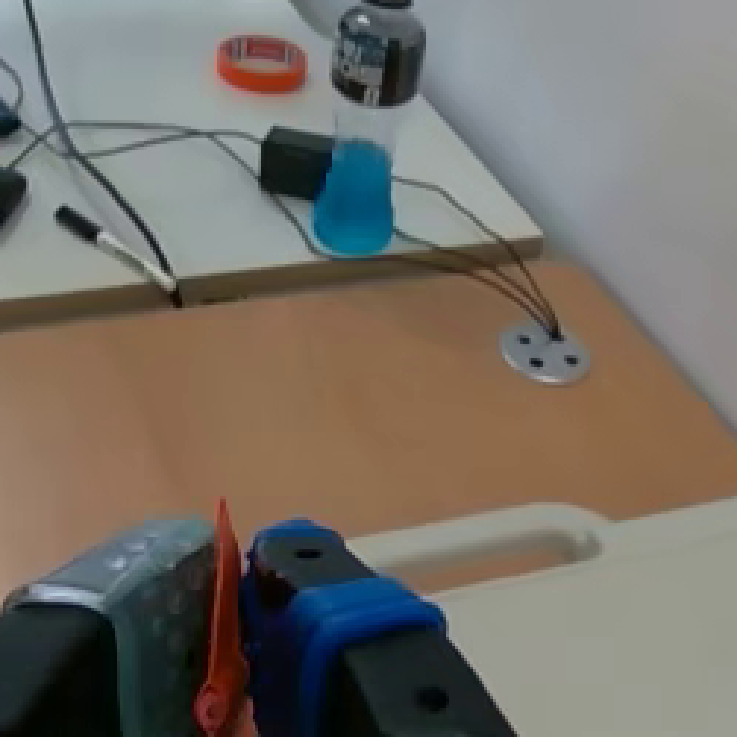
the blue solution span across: 0.06 m
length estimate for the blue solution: 0.09 m
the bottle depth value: 0.83 m
